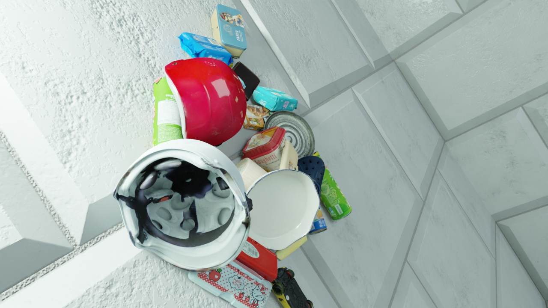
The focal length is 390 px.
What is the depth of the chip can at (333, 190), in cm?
123.0
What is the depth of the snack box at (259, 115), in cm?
118.0
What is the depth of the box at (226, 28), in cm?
121.3
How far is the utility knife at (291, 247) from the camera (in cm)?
102.6
